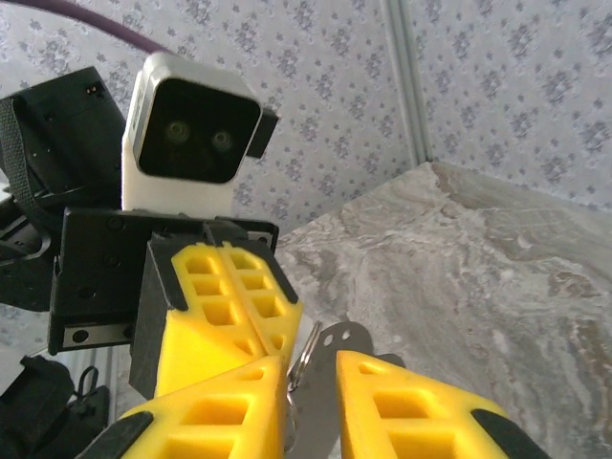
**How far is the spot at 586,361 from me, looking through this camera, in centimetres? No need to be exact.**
36

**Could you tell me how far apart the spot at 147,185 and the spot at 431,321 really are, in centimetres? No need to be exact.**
40

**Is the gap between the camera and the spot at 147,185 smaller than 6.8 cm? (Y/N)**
N

